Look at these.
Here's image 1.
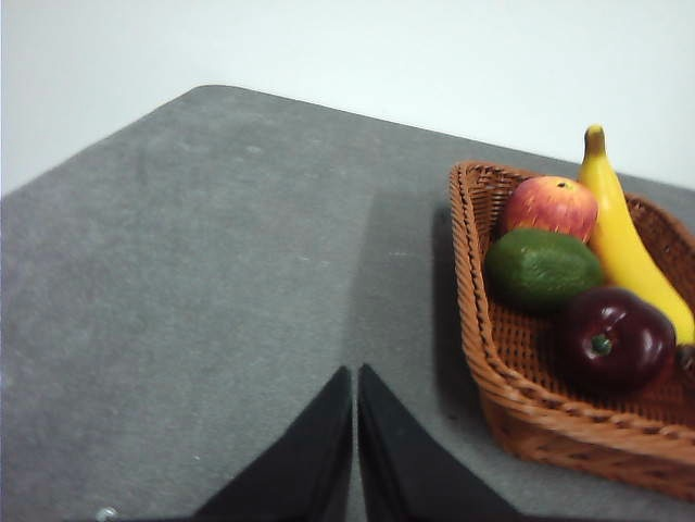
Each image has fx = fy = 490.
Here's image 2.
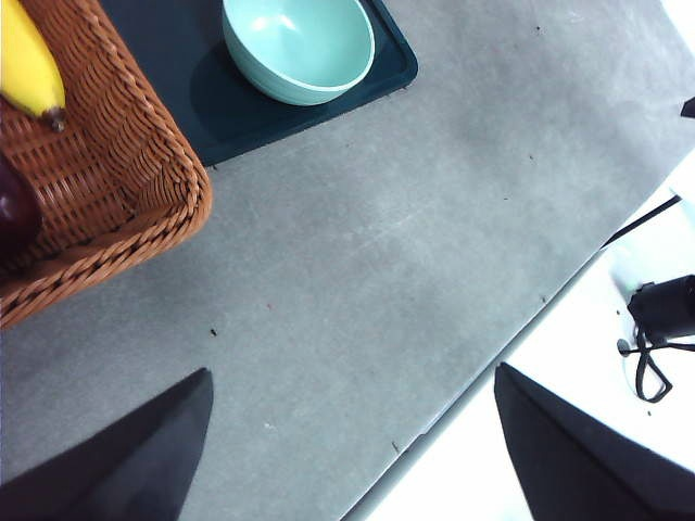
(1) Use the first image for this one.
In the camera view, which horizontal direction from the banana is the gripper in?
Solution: left
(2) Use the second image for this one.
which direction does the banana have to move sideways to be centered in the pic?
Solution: right
